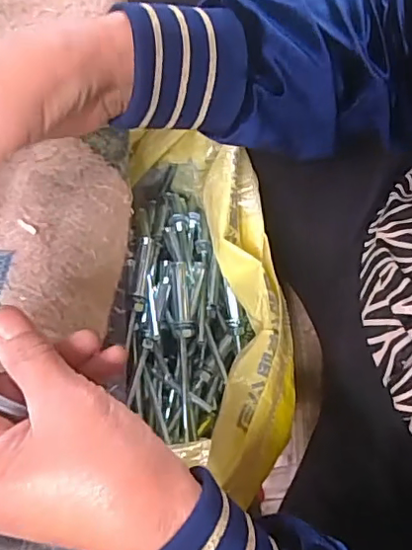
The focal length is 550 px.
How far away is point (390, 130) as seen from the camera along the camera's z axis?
34.0cm

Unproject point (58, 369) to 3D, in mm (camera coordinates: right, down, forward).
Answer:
(-62, 39, 246)

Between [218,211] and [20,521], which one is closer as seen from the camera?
[20,521]

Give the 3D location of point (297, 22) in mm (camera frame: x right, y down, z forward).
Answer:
(52, -143, 297)

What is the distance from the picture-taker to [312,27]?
0.984ft

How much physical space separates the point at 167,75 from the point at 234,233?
15.6cm

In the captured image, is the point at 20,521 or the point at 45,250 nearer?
the point at 20,521

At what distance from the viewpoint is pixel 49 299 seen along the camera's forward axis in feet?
1.115

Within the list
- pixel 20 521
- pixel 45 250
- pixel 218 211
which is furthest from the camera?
pixel 218 211

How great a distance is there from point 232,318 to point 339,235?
12.1 centimetres

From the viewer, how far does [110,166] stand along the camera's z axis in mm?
404

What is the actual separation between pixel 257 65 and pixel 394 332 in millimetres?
183

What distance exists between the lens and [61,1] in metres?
0.451

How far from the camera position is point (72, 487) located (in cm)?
22.1

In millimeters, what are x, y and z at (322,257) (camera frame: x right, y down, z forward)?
(104, -17, 478)

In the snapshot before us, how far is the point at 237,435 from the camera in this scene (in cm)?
32.6

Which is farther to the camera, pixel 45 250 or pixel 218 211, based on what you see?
pixel 218 211

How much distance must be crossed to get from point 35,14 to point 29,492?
0.379 meters

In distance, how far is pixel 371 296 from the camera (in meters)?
0.368

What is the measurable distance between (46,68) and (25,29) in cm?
23.0

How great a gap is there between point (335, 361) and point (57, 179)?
0.789ft

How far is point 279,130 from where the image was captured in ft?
1.061

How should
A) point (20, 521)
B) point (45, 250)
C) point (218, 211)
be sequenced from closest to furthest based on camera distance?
point (20, 521), point (45, 250), point (218, 211)
